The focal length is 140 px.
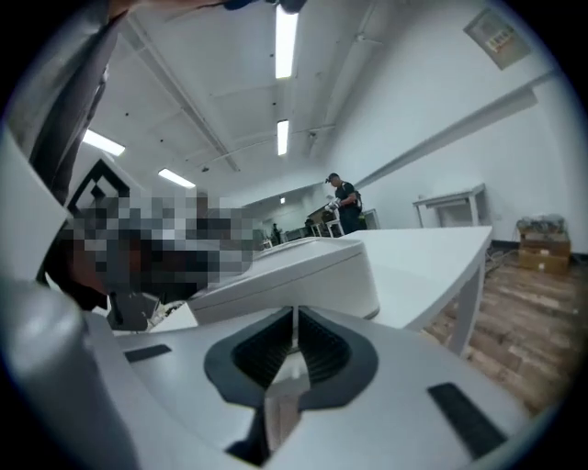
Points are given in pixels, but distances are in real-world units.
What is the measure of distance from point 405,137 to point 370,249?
7.638ft

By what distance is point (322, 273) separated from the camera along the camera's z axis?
117mm

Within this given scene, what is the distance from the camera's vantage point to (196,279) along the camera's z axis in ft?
0.371

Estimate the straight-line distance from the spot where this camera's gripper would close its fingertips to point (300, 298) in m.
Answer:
0.014

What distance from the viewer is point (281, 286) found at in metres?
0.112

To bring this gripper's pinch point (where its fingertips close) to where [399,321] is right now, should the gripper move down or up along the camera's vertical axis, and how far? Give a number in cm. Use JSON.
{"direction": "down", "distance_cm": 3.1}

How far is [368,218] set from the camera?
3.210m

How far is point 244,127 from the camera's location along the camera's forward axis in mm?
2513

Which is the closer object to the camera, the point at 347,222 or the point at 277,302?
the point at 277,302

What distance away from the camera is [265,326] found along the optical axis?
74 mm

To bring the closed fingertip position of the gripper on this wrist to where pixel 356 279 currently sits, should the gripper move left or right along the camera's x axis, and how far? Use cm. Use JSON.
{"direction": "right", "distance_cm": 6.6}

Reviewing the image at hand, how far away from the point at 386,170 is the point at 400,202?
661 millimetres

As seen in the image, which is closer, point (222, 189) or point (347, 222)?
point (347, 222)

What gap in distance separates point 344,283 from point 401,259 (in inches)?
7.75

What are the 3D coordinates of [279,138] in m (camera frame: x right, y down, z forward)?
(-0.324, -2.078, 2.529)

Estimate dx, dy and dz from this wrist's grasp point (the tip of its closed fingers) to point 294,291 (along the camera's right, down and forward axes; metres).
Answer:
(0.006, -0.007, 0.007)

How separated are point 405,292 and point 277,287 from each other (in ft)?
0.527

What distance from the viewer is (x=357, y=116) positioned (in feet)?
6.700

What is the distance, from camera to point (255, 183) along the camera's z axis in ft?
13.929

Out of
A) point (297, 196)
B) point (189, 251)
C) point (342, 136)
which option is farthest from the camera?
point (297, 196)

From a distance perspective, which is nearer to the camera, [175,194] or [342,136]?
[342,136]

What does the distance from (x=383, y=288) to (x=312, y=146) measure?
4429 mm

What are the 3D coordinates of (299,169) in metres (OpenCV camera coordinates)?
(0.124, -2.249, 4.303)

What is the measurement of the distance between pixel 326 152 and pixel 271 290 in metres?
4.561

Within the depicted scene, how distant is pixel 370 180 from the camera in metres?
2.721

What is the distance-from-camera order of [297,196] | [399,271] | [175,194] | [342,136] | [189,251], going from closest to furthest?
[189,251], [399,271], [342,136], [175,194], [297,196]

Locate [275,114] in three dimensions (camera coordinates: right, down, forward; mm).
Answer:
(-430, -2640, 2379)
